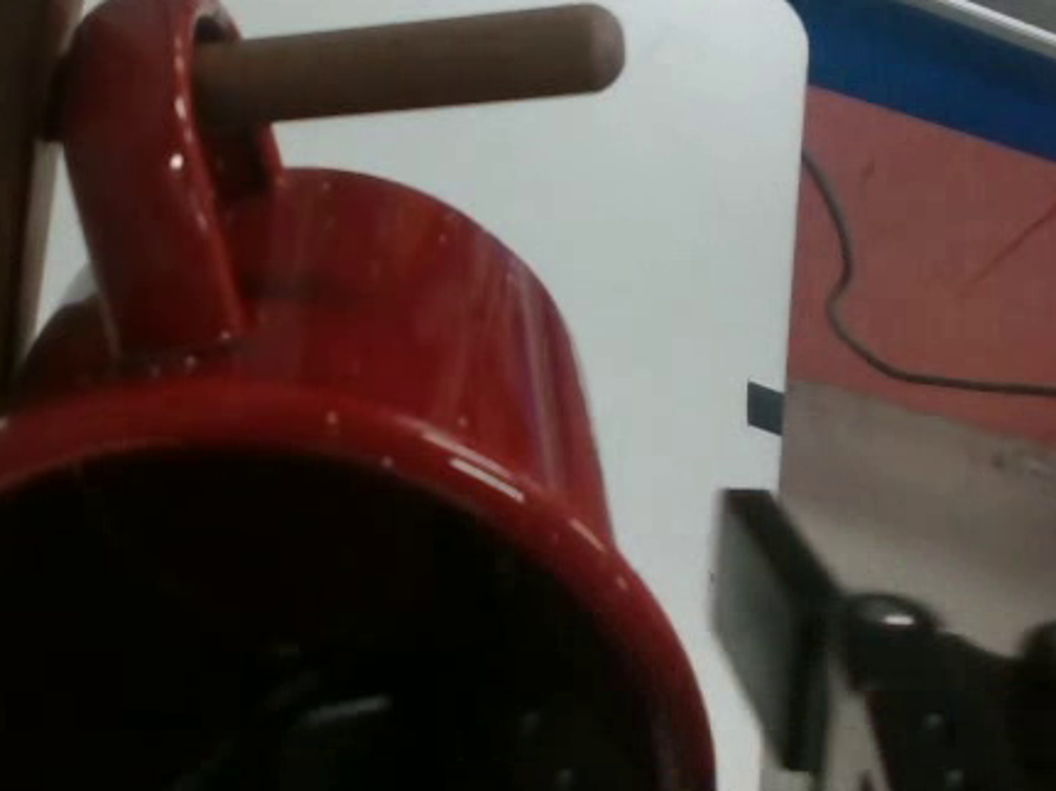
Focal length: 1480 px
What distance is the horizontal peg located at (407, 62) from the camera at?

15.4cm

